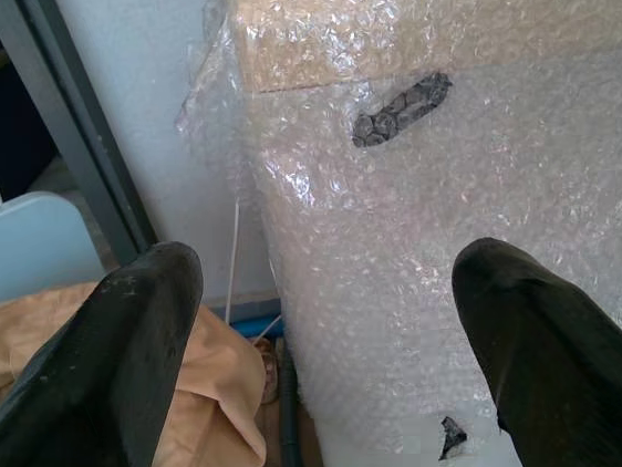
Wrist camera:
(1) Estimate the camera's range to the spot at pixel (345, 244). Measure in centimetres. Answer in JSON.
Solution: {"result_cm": 27.7}
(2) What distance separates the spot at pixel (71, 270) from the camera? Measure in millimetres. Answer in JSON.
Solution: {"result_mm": 497}
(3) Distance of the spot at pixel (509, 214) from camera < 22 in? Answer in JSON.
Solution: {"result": true}
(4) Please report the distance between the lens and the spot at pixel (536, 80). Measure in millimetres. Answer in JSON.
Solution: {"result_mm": 225}
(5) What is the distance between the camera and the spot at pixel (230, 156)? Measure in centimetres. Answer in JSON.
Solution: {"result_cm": 28.5}
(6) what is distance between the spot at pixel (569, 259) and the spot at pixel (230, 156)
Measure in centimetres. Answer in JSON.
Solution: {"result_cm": 21.7}
